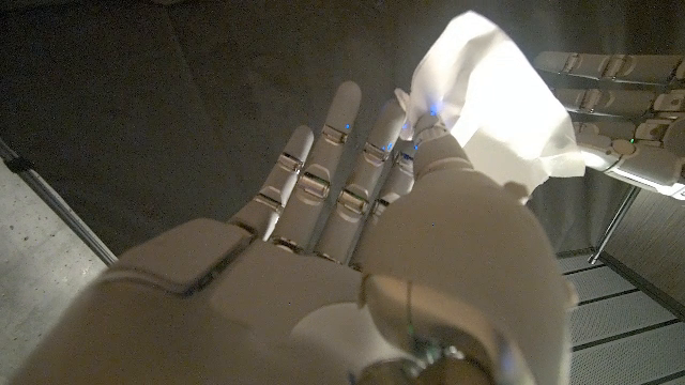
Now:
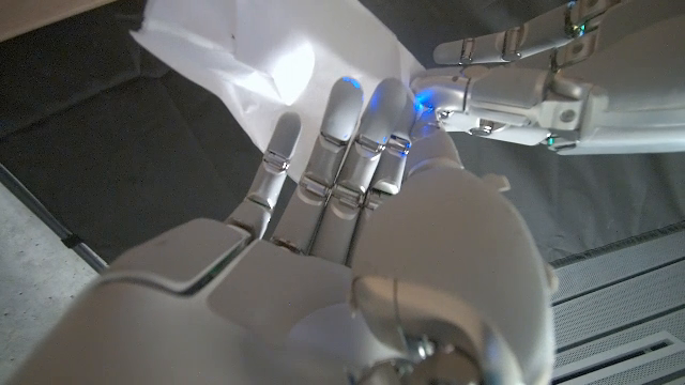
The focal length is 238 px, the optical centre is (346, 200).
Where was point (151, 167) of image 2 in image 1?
[137, 104]
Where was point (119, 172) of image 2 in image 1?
[95, 100]
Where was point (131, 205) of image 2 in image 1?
[104, 140]
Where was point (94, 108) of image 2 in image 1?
[72, 17]
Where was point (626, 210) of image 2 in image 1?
[556, 232]
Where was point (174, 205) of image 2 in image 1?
[158, 151]
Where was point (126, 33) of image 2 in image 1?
out of view
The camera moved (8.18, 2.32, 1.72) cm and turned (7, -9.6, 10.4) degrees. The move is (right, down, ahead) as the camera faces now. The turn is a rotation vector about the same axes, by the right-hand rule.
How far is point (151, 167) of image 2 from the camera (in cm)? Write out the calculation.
Match in image 1: (137, 104)
Lens distortion: small
Corrected for the turn = (137, 104) rotated by (-7, 9.6, -10.4) degrees = (195, 175)
Shift in x = 195 - 151 = 44 px
Pixels from centre = 195 - 346 = -151 px
Depth = (focal length * move right - pixels from centre * move ahead) / shift = (238 * 8.18 - (-151) * 1.72) / 44 = (1946.84 - (-259.72)) / 44 = 2206.56 / 44 = 50.1 cm
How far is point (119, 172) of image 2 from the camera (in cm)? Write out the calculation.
Match in image 1: (95, 100)
Lens distortion: small, but non-square pixels can throw off triangulation
Estimated depth ≈ 50.1 cm
